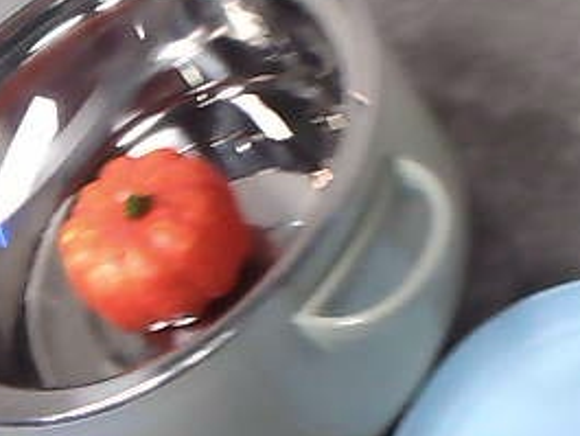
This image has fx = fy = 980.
Input: Work out which of the pumpkin located at x=156, y=235 and point x=427, y=20 is closer to the camera.
Output: the pumpkin located at x=156, y=235
Input: Which one's further back, point x=318, y=305 or point x=399, y=386?
Output: point x=399, y=386
Input: I'm wondering how far the pumpkin located at x=156, y=235 is from point x=141, y=358. Roughly is fine.
Output: 70 mm
Input: How far does point x=141, y=358 lie from the point of view of this shot? Roughly is fine.
Output: 448 mm
